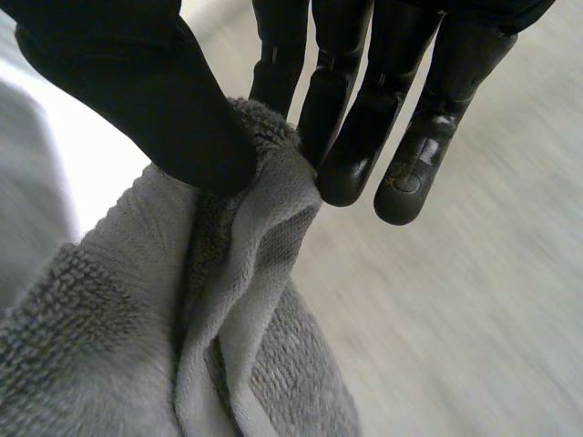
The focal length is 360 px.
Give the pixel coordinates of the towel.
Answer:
[229,299]

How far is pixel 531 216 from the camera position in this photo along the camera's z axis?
1.772 feet

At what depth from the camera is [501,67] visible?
60.2 cm

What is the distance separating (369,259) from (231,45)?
0.594 meters

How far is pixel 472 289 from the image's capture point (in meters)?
0.552

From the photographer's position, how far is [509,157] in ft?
1.865

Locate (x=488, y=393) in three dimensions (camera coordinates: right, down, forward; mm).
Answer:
(292, 260, 517)

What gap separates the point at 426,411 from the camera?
1.779ft

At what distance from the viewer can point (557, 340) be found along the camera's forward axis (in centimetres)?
49.8

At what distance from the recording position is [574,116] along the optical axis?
0.545 meters

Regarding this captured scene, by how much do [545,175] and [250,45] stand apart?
64.2cm

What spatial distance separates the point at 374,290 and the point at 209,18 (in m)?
0.716

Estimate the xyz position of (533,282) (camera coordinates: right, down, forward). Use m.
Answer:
(0.360, 0.099, 0.522)

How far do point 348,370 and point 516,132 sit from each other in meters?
0.475

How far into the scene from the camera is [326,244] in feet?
2.151
